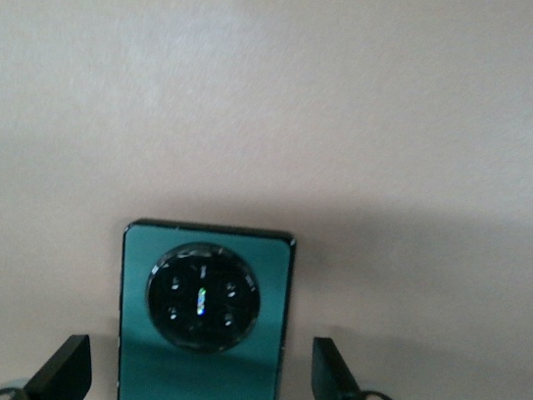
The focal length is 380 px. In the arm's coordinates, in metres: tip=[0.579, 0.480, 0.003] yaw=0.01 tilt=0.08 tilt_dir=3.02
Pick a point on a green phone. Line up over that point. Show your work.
Green phone: pixel (200, 336)
Where the gripper would land: (204, 346)
Gap right in the image ≈ 0.000 m
Gap up in the image ≈ 0.010 m
Image right, in the arm's axes = (cos(yaw), sin(yaw)) = (cos(0.01), sin(0.01)) = (1.000, 0.010)
Image up, in the arm's axes = (-sin(yaw), cos(yaw)) = (-0.010, 1.000)
Move = gap right × image right + gap up × image up = 0.000 × (1.000, 0.010) + 0.010 × (-0.010, 1.000) = (0.000, 0.010) m
Target = tip + move = (0.579, 0.480) + (0.000, 0.010) = (0.579, 0.490) m
Length of the move = √(0.000² + 0.010²) = 0.010 m
Lined up before the move (within 0.02 m)? 0.010 < 0.02, so yes
